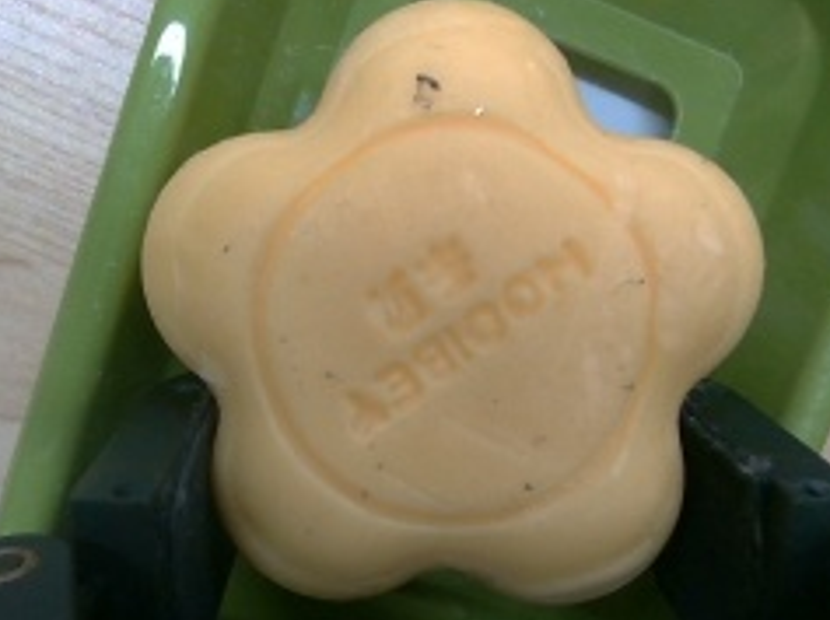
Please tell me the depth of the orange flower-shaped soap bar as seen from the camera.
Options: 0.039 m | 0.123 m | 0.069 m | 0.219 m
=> 0.069 m
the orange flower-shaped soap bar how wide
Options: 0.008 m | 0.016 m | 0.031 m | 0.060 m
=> 0.060 m
